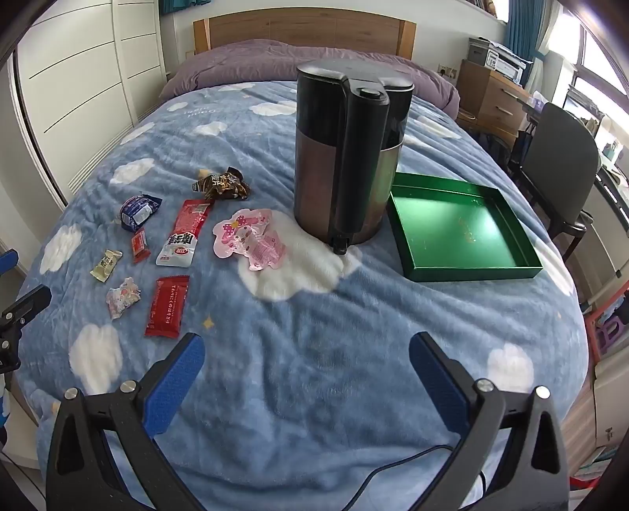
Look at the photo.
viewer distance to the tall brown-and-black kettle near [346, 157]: 18 cm
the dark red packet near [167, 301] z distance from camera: 28 cm
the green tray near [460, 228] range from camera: 37 cm
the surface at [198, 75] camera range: 89 cm
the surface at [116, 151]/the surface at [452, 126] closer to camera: the surface at [116, 151]
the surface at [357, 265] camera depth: 31 cm
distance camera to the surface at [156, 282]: 30 cm
